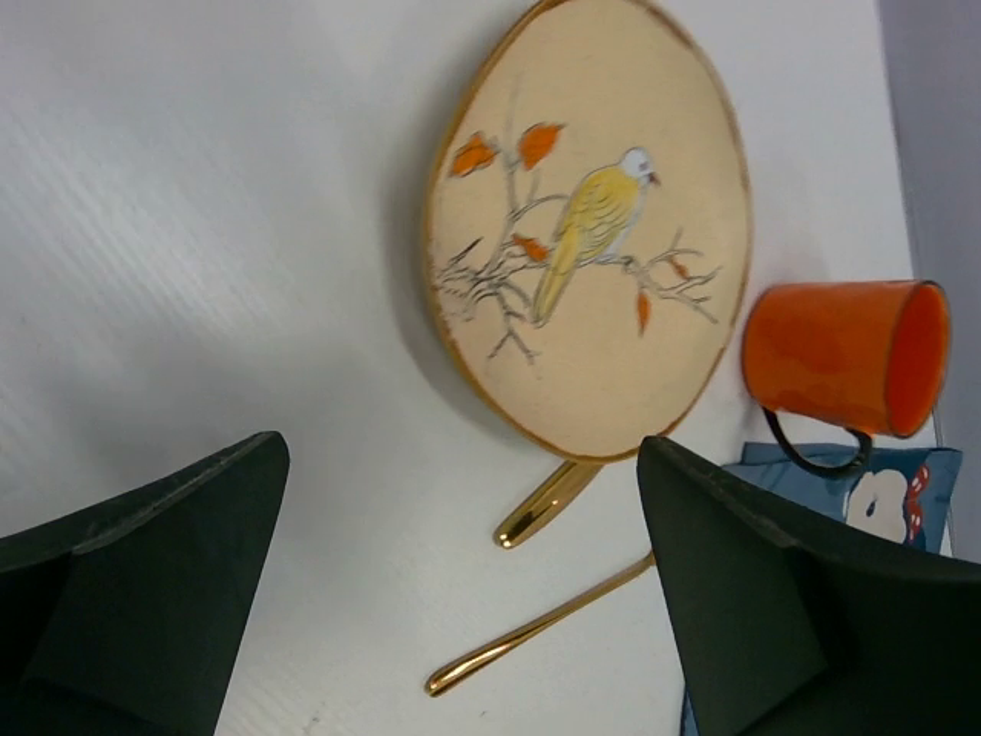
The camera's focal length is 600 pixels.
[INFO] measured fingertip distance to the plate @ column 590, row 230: 15.7 cm.
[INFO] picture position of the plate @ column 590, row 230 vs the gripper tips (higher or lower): Higher.
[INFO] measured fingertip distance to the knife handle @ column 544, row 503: 14.8 cm.
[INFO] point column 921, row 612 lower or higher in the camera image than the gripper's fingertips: Lower.
